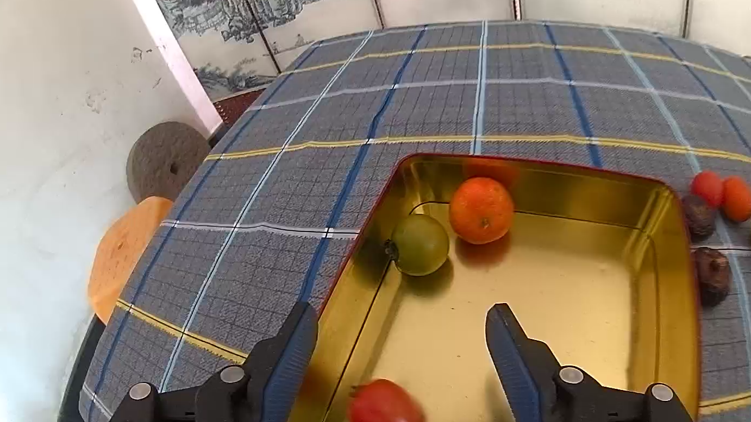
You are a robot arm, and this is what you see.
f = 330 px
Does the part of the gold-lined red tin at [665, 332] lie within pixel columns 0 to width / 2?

no

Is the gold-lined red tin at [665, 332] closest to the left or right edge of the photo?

right

